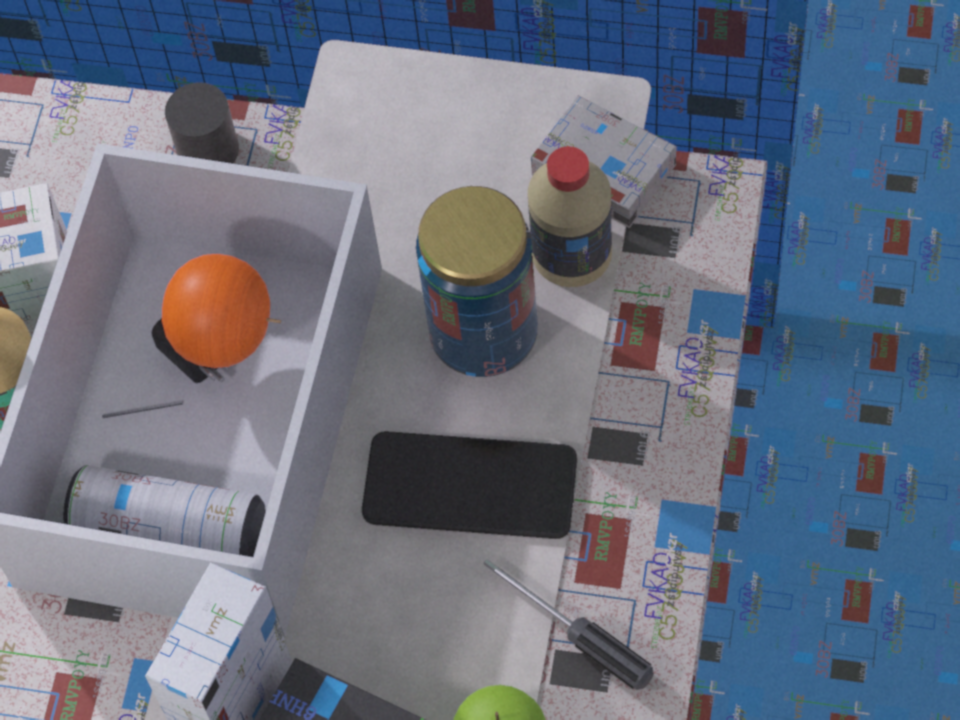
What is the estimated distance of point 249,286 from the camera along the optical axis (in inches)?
67.38

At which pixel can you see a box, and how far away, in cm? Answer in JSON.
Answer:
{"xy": [614, 154], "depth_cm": 183.9}

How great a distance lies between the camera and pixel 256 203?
1.77 meters

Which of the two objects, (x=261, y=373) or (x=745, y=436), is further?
(x=745, y=436)

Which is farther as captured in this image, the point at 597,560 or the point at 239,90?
the point at 239,90

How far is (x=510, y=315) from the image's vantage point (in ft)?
5.63

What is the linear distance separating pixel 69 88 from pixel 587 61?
1.980ft

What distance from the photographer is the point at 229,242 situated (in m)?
1.83

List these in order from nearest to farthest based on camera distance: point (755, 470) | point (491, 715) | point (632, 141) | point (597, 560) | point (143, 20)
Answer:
1. point (491, 715)
2. point (597, 560)
3. point (632, 141)
4. point (143, 20)
5. point (755, 470)

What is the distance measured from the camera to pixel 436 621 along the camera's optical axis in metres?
1.70

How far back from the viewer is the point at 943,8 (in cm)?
294.4

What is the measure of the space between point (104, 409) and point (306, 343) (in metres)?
0.15

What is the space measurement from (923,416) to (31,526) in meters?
1.33

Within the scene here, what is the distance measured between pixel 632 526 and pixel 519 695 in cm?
17.2

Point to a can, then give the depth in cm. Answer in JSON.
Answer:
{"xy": [164, 510], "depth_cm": 169.2}

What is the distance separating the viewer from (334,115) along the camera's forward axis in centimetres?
190.2

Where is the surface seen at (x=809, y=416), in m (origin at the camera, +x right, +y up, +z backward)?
(0.364, -0.062, -2.701)

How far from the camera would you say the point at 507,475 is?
1.74 meters

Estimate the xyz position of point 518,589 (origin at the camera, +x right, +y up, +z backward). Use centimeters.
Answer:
(2.7, -15.9, -169.7)
